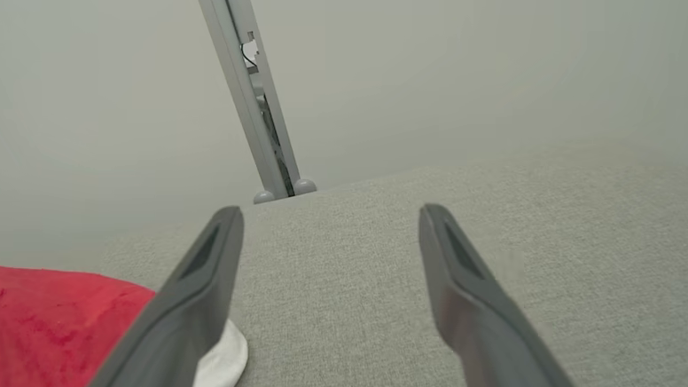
<question>Distance between pixel [78, 9] and pixel [363, 166] please
(in centimetres) Roughly is fine. Number only.</question>
<answer>51</answer>
<question>Farther one, pixel [529, 217] or pixel [554, 57]?</question>
<answer>pixel [554, 57]</answer>
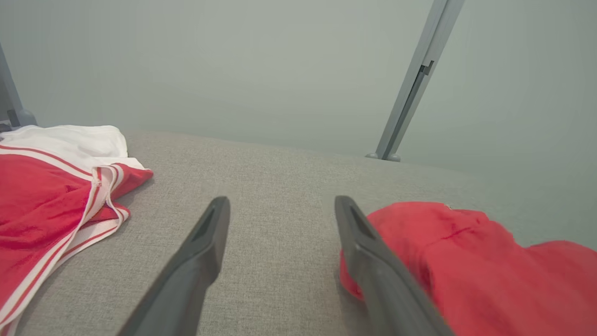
<question>Distance between pixel [182, 178] and pixel [122, 290] please
(in centimetres) Roughly is fine. Number only.</question>
<answer>15</answer>
<question>Farther one, pixel [122, 290] or pixel [56, 13]?</question>
<answer>pixel [56, 13]</answer>
